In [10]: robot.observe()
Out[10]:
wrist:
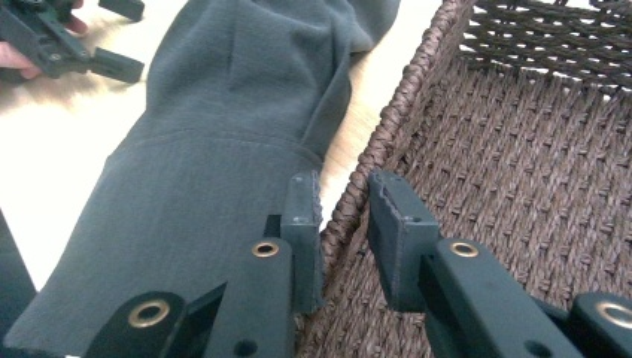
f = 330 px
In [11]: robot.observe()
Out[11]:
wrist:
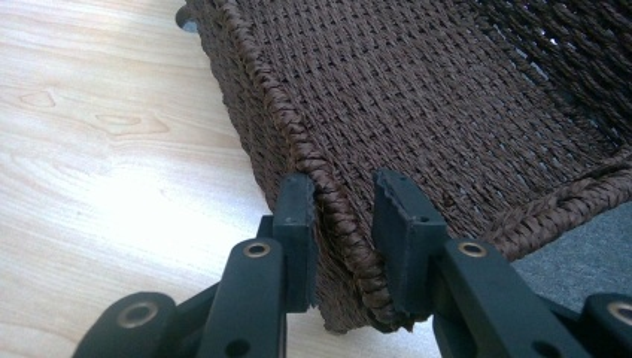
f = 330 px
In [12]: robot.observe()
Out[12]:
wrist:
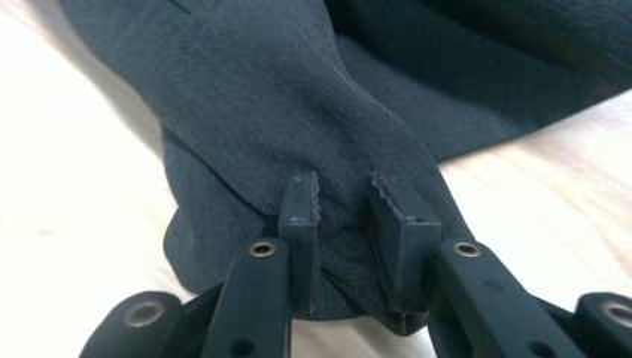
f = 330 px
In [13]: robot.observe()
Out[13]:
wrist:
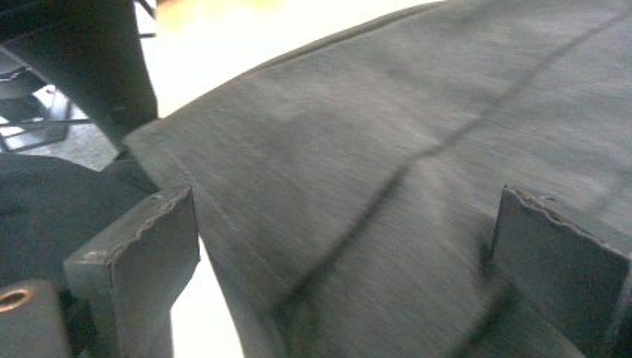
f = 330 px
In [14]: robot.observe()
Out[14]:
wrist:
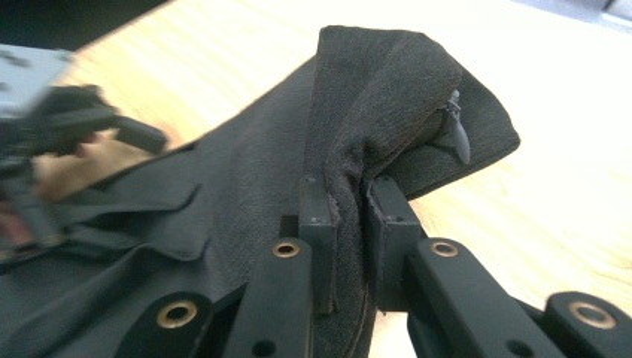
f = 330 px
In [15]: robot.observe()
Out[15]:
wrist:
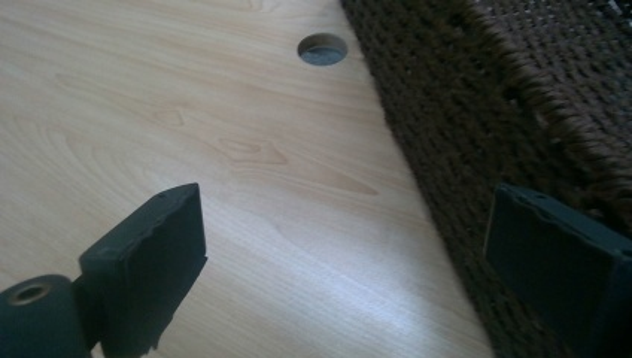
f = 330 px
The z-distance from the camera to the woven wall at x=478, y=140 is 0.153 m.
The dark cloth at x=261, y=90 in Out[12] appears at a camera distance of 0.115 m.
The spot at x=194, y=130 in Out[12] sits 0.116 m from the camera.
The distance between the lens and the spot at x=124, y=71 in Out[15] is 0.312 m.
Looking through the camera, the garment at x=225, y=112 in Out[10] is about 0.184 m away.
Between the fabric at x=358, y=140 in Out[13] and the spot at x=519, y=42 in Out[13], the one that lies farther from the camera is the spot at x=519, y=42 in Out[13].
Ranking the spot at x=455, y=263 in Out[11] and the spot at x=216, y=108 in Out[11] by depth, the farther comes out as the spot at x=216, y=108 in Out[11].
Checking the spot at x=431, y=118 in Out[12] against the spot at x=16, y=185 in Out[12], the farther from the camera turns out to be the spot at x=16, y=185 in Out[12].
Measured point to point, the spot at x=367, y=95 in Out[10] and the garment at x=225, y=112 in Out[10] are 0.137 m apart.
